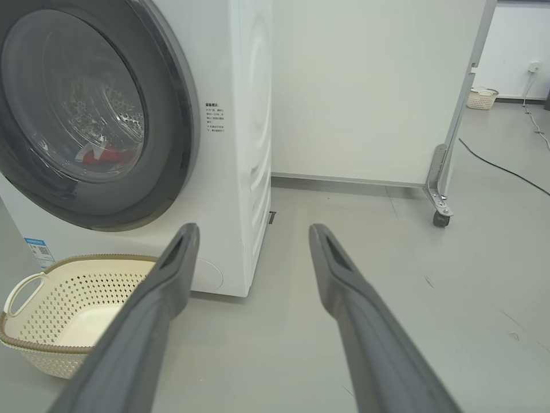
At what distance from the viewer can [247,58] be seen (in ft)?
1.533

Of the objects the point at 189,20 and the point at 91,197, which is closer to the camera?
the point at 189,20

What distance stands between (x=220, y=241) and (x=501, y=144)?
1879 mm

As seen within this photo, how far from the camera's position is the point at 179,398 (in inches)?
18.02

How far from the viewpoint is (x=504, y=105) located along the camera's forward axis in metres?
2.686

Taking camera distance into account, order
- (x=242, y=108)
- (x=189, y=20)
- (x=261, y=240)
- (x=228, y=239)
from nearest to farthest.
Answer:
(x=189, y=20) < (x=242, y=108) < (x=228, y=239) < (x=261, y=240)

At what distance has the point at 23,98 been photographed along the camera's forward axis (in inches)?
19.30

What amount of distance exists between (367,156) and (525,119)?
202.3 cm

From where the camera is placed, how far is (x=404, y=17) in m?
0.824

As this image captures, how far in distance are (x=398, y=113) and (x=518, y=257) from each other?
1.806ft

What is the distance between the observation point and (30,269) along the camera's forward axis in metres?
0.726

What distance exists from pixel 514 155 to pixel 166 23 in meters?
1.851

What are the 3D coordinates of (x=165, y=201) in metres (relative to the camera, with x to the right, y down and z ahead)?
(-0.194, -0.010, 0.482)

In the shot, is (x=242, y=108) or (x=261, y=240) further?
(x=261, y=240)

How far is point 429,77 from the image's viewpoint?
89.5 centimetres

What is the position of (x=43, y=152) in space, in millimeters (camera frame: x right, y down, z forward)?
(-470, -112, 521)

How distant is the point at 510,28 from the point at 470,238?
8.111 feet

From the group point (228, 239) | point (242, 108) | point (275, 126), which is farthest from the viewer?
point (275, 126)

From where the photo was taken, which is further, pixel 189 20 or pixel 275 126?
pixel 275 126

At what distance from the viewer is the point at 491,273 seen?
78.9 centimetres

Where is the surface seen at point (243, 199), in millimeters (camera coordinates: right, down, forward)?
(-61, -14, 532)

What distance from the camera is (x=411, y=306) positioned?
2.230 feet

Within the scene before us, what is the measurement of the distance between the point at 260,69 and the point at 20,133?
1.662ft
